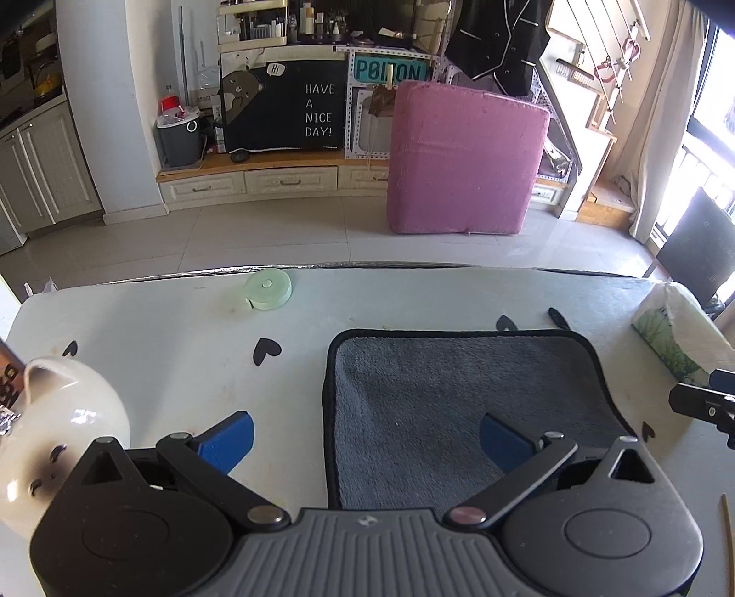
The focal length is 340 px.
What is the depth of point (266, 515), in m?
0.06
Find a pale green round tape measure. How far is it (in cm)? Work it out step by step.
Position in the image: (269, 287)
Edge pixels: (245, 294), (291, 284)
Size in pixels = √((291 − 245)² + (294 − 284)²) = 47 px
Real size ≈ 5.0 cm
Depth = focal length × real size ÷ size in pixels = 340 × 5.0 ÷ 47 = 36.2 cm
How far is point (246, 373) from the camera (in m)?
0.30
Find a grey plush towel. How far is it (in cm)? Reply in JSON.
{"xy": [407, 402], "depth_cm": 28.5}
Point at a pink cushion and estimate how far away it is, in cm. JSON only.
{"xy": [465, 150], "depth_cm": 130.8}
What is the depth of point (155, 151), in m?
1.36
